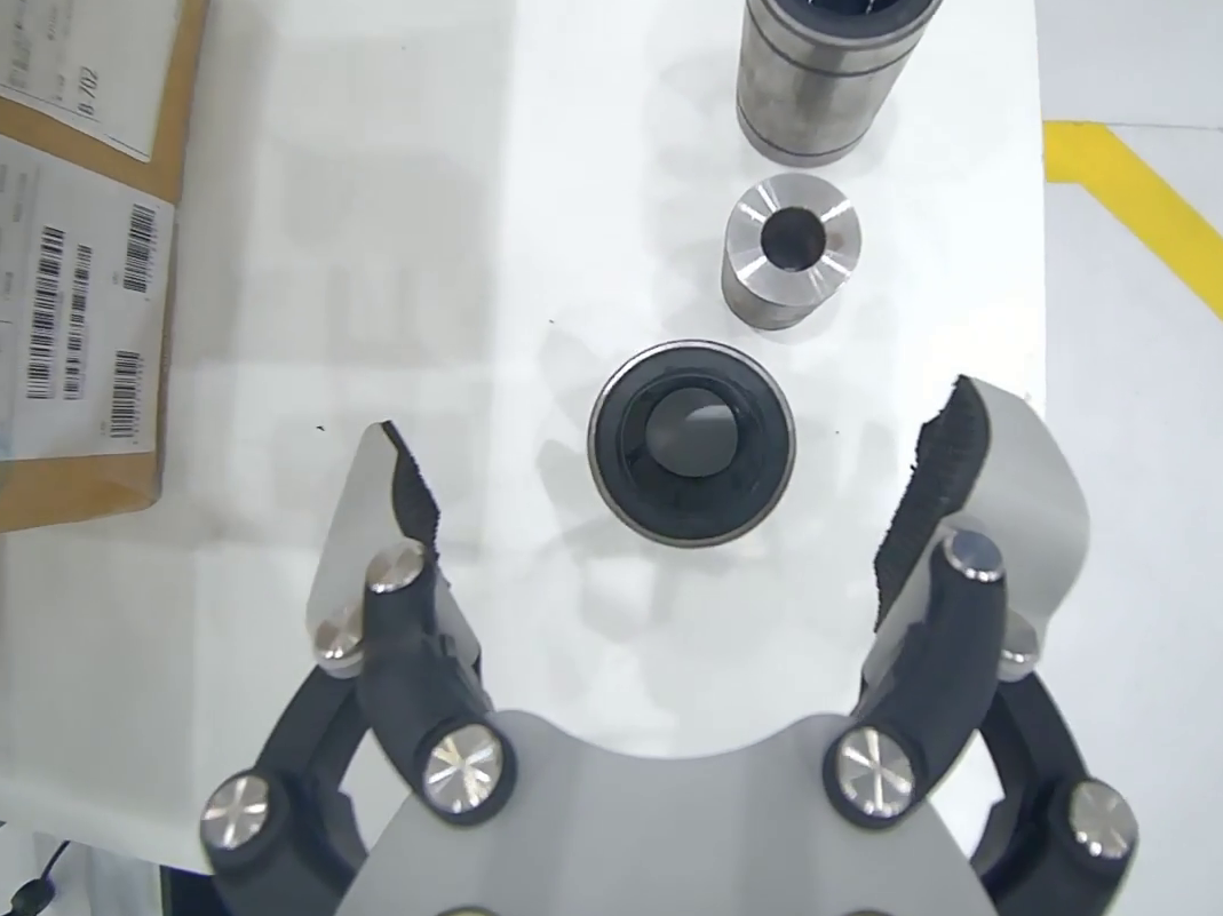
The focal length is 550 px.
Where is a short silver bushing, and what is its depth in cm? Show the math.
Position in the image: (792, 254)
Opposite edges: (724, 251), (859, 251)
Size in pixels = 859 - 724 = 135 px
Physical size: about 3.8 cm
Depth = focal length * physical size / size in pixels = 550 * 3.8 / 135 = 15.5 cm
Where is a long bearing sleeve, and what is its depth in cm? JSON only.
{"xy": [842, 32], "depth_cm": 13.0}
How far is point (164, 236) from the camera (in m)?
0.201
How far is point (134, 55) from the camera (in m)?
0.179
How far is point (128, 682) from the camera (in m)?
0.207
